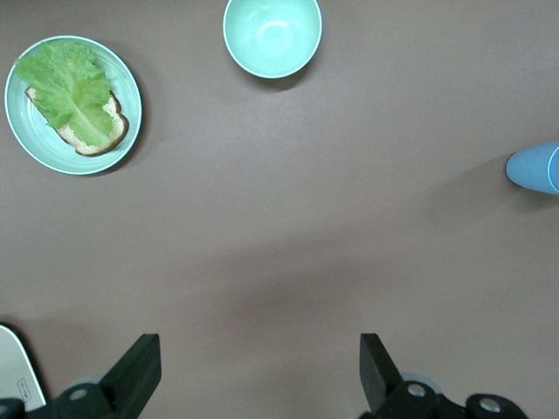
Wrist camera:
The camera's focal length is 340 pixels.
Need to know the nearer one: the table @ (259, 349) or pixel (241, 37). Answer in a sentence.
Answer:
For the table @ (259, 349) versus pixel (241, 37), closer to the camera is pixel (241, 37).
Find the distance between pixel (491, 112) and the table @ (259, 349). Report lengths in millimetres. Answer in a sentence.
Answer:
Between pixel (491, 112) and the table @ (259, 349), the distance is 537 millimetres.
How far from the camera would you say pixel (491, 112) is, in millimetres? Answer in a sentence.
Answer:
Measured from the camera, pixel (491, 112) is 522 millimetres away.
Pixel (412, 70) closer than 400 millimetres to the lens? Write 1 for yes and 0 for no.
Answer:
0
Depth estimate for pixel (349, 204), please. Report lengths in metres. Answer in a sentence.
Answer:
The camera sees pixel (349, 204) at a depth of 0.543 metres.
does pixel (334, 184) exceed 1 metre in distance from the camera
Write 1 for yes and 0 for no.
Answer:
0
